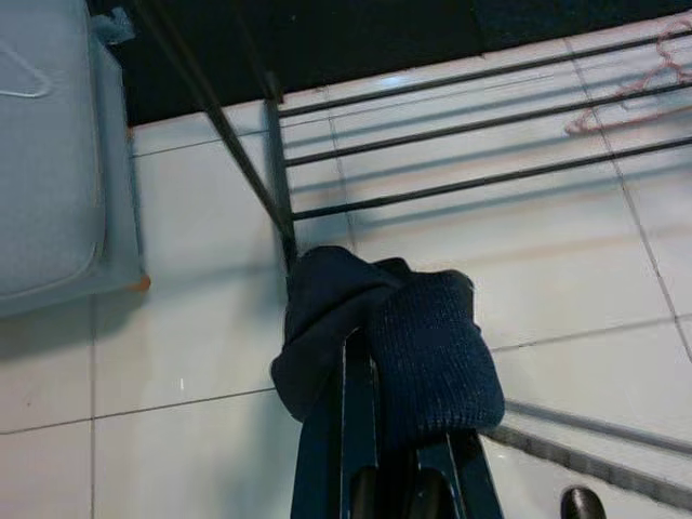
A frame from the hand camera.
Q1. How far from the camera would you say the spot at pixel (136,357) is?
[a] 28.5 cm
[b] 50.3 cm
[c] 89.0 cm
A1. c

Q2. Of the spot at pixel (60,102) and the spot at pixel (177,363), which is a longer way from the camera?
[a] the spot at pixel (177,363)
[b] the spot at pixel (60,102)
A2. a

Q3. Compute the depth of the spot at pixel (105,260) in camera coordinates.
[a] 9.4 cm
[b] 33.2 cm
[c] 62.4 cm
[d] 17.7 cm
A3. c

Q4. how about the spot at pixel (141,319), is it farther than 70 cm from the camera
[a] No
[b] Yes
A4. b

